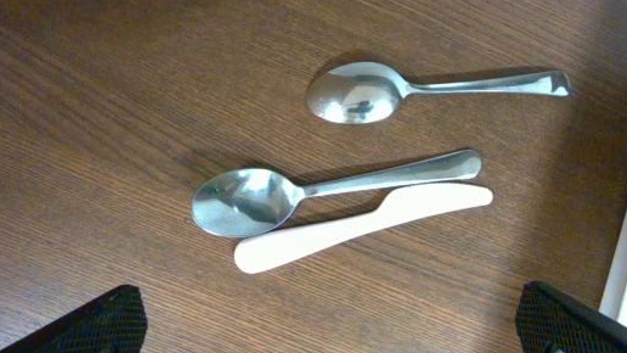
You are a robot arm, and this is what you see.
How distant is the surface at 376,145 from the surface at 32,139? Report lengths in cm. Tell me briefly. Around 22.4 centimeters.
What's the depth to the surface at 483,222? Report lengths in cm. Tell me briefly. Somewhere near 26.5 centimeters.
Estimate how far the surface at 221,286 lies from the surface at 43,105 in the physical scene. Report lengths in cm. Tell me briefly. About 16.6 centimeters.
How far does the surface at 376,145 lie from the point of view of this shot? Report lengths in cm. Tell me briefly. The camera is 26.8 centimeters from the surface at 376,145.
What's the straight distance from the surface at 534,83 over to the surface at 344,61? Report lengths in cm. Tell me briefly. I get 13.8 centimeters.
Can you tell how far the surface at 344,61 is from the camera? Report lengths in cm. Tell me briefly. It's about 27.3 centimeters away.
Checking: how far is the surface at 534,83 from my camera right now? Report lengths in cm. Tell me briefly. The camera is 27.4 centimeters from the surface at 534,83.
